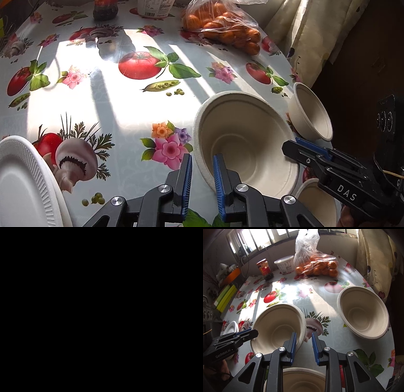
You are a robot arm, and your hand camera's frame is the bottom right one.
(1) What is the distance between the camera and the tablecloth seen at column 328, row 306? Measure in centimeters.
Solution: approx. 19.9 cm
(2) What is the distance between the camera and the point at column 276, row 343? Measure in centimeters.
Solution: approx. 17.1 cm
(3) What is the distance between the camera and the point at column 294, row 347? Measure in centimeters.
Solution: approx. 9.1 cm
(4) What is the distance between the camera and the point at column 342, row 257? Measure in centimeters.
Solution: approx. 40.1 cm
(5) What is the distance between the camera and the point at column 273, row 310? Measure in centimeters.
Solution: approx. 17.6 cm
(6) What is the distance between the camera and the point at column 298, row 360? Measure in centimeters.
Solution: approx. 14.1 cm
